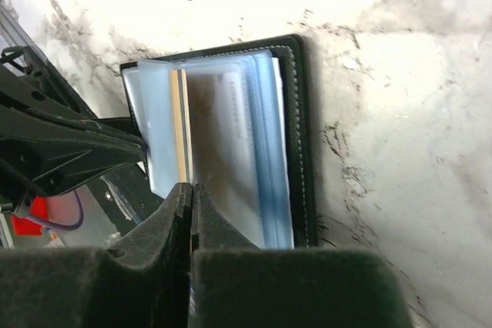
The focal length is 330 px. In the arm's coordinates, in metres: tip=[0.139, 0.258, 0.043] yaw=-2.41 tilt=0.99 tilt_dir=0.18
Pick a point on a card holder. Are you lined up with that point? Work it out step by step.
Card holder: at (286, 48)
Spot straight below the gripper: (231, 174)
Offset right in the picture ≈ 0.025 m
Offset up in the picture ≈ 0.062 m
Picture right, in the arm's axes = (cos(yaw), sin(yaw)) = (cos(-2.41), sin(-2.41)) = (-0.744, -0.668)
Picture up, in the arm's axes = (-sin(yaw), cos(yaw)) = (0.668, -0.744)
Move = offset right × picture right + offset up × picture up = 0.025 × (-0.744, -0.668) + 0.062 × (0.668, -0.744) = (0.023, -0.063) m
Goal = tip + move = (0.139, 0.258) + (0.023, -0.063) = (0.162, 0.195) m
Length of the move = √(0.023² + (-0.063)²) = 0.067 m
Lined up (within 0.02 m)? 0.067 ≥ 0.02, so no
